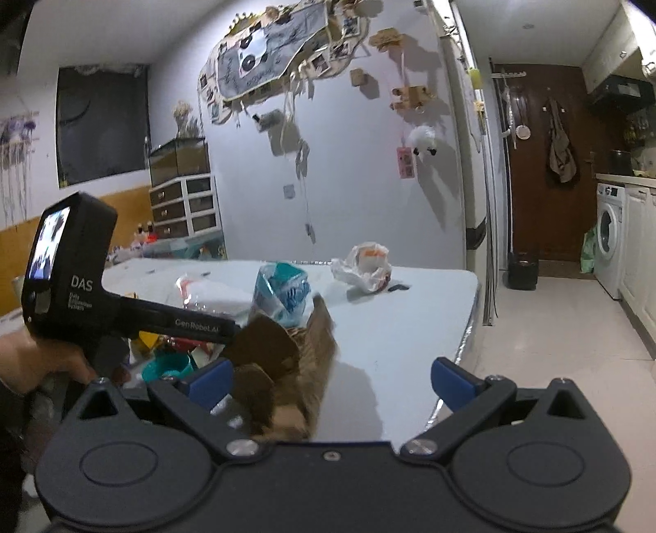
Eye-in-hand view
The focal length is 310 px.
Measured from the camera, pixel (372, 66) is 83.3 centimeters away.
The z-distance from the camera to pixel (448, 392) is 11.1 centimeters.
Comparing pixel (363, 279) with pixel (474, 50), the nearer to the camera is pixel (363, 279).
Pixel (474, 50) and pixel (311, 38) are 188.5 centimeters apart.
From where the picture was taken, pixel (311, 38) is about 87.5 centimeters away.
Measured point to point, pixel (448, 392) and pixel (363, 279) are 28.4 centimeters apart.
Relative to the camera, pixel (547, 181) sits at a depth of 223.3 centimeters.
